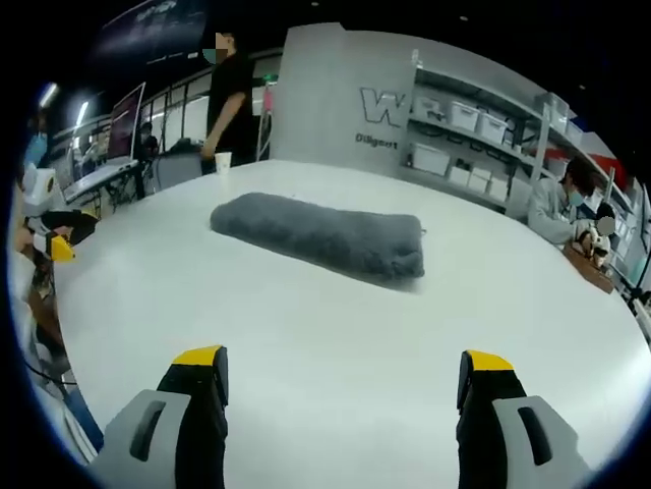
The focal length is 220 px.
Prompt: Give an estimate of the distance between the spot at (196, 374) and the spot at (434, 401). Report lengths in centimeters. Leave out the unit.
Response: 18

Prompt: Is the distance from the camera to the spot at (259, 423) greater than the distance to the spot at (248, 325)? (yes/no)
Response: No.

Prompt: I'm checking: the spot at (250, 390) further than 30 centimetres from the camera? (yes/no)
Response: No.

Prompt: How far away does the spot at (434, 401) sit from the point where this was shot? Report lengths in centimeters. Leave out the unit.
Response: 14

